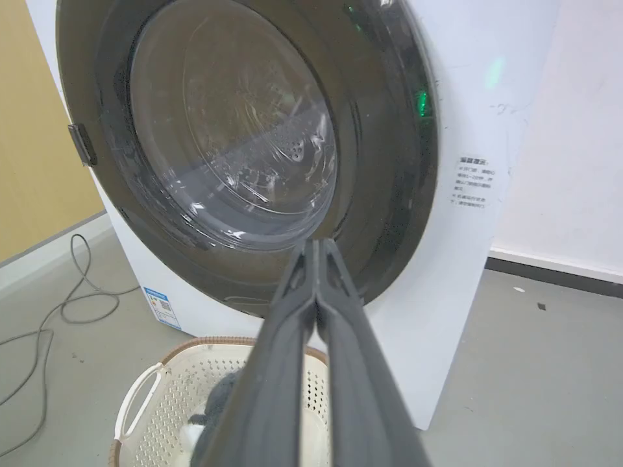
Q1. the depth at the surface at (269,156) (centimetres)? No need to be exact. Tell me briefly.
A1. In camera coordinates, the surface at (269,156) has a depth of 41 cm.

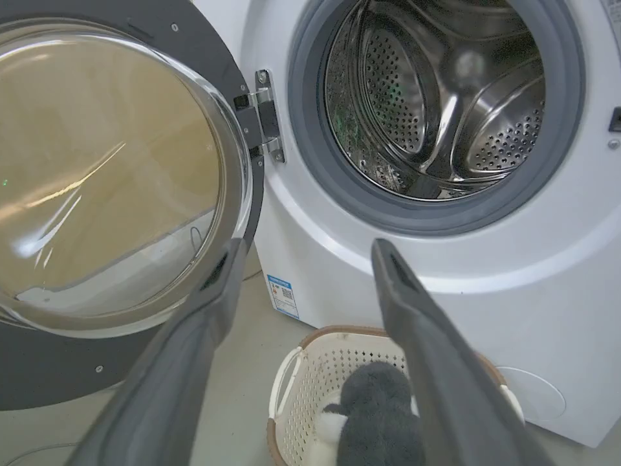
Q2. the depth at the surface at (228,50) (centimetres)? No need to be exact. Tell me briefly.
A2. In camera coordinates, the surface at (228,50) has a depth of 41 cm.

